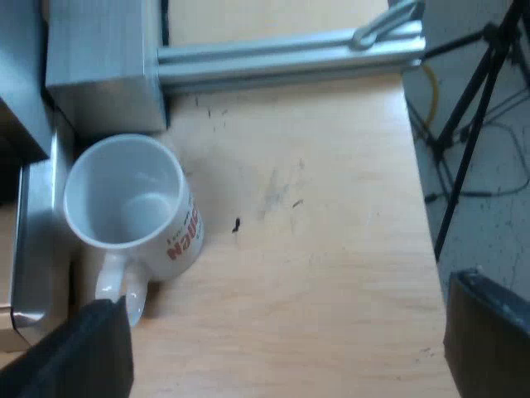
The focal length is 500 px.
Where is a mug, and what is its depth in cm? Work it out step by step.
Position in the image: (128, 202)
Endpoints: (115, 136), (147, 283)
Size in the image = √((147 - 115)² + (283 - 136)²) = 150 px
True size ≈ 11.5 cm
Depth = focal length × true size / size in the image = 500 × 11.5 / 150 = 38.3 cm
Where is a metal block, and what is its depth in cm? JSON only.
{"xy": [103, 66], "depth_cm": 39.6}
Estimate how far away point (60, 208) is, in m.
0.393
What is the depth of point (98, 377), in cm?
9.1
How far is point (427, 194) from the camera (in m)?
1.189
